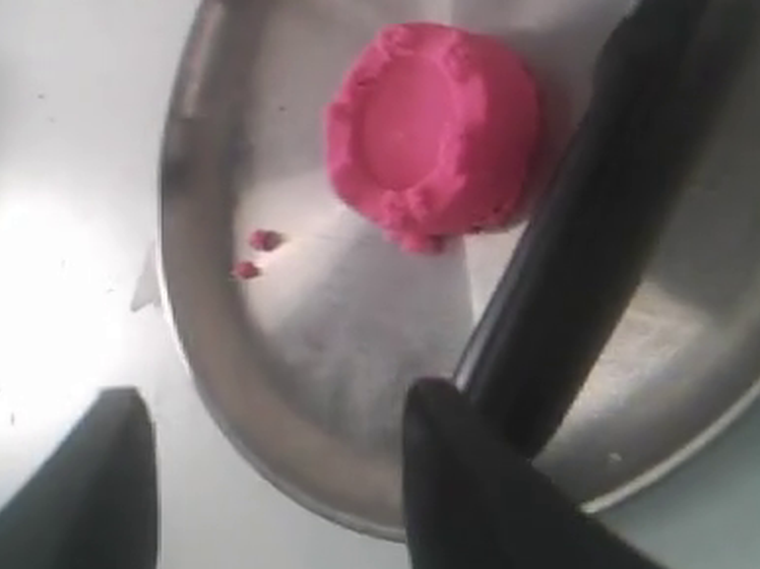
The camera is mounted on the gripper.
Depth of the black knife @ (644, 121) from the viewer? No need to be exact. around 25 centimetres
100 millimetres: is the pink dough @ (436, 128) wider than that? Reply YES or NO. NO
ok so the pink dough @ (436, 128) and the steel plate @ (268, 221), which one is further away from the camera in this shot the steel plate
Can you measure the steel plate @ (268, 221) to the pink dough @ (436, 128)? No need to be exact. around 9 centimetres
